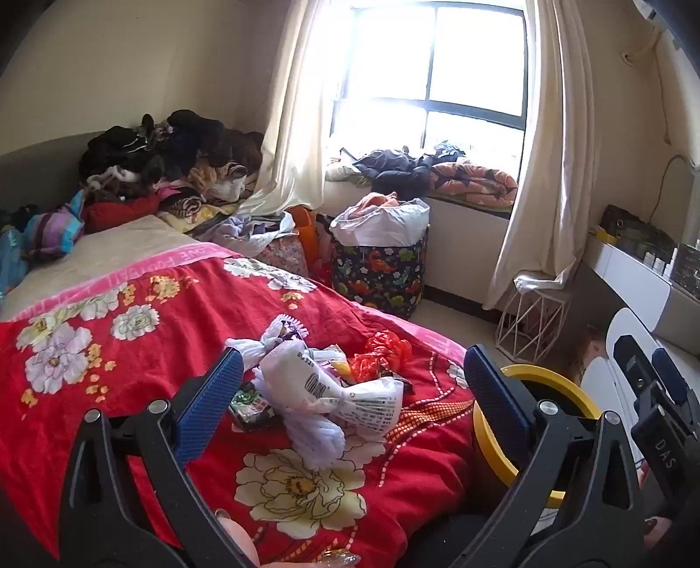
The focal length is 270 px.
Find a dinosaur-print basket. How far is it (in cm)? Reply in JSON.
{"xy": [383, 278], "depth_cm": 133.6}
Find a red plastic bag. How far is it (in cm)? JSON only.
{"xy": [387, 351], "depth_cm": 37.8}
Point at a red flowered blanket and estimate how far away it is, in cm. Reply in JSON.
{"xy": [125, 338], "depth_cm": 33.4}
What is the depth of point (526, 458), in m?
0.049
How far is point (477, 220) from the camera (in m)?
1.411
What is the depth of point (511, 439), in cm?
6.1
